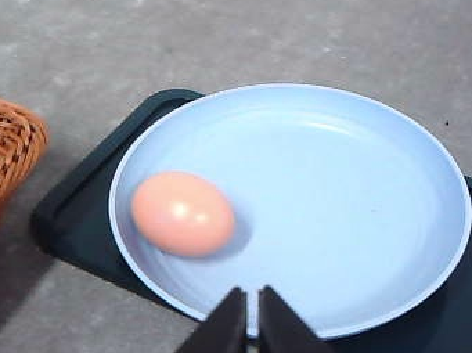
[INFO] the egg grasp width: 0.056 m.
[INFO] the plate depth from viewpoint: 0.373 m.
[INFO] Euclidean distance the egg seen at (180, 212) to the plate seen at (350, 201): 0.110 m.
